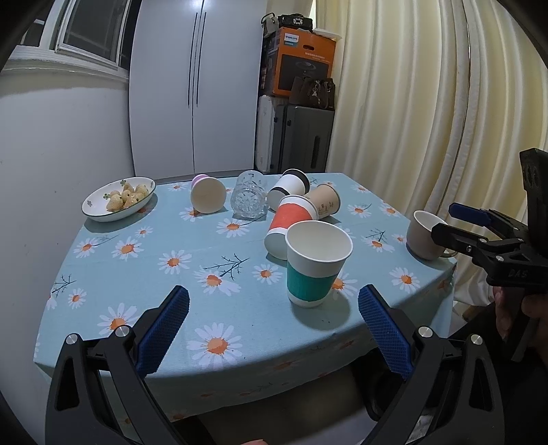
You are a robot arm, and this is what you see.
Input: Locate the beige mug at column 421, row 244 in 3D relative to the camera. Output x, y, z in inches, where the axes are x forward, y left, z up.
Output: 13.1, -11.0, -1.2
